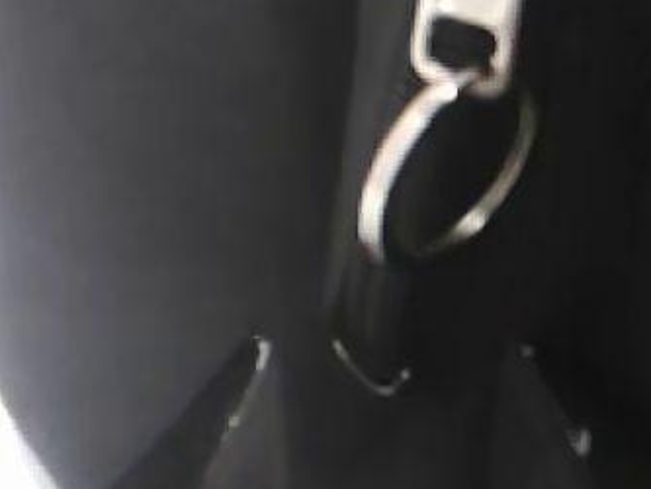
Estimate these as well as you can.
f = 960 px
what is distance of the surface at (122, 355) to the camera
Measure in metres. approximately 0.142 m
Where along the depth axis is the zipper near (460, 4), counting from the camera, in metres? approximately 0.092 m
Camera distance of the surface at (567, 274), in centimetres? approximately 11.7 cm
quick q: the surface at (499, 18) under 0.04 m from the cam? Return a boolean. false
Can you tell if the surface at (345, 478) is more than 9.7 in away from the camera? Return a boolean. false
